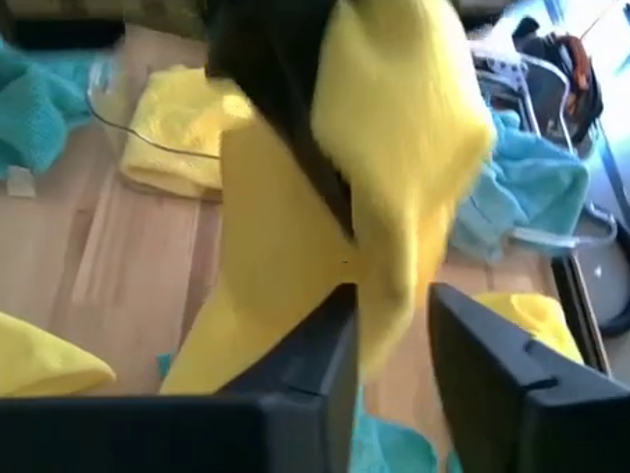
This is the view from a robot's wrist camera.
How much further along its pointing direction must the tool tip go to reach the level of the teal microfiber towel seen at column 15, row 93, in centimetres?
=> 26.9
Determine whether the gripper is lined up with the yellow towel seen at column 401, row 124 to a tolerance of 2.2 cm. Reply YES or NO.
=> NO.
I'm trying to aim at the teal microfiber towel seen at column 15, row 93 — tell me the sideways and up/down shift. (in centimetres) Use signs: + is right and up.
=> (-27.9, 2.9)
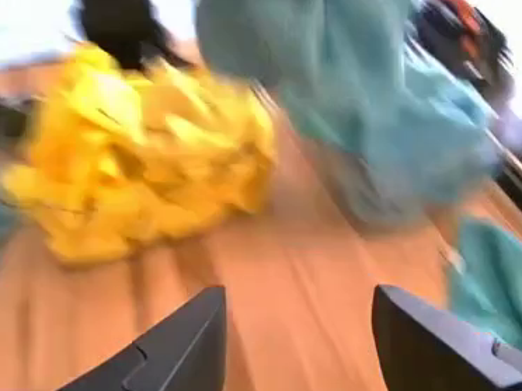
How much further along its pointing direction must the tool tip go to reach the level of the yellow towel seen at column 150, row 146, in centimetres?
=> 30.0
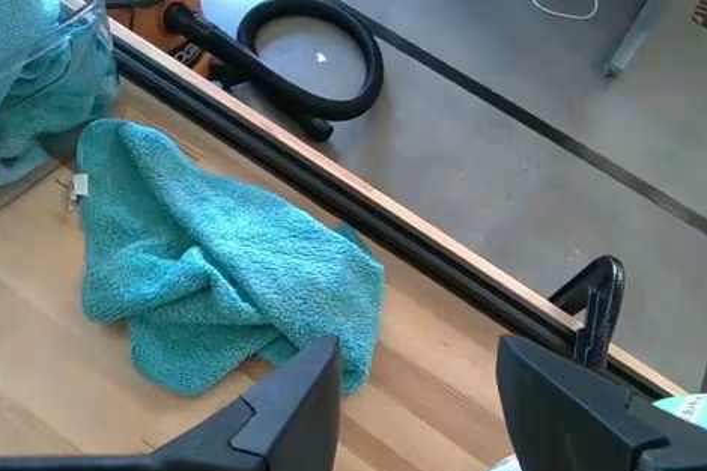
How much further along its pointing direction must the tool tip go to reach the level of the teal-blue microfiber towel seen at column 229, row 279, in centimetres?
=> 20.7
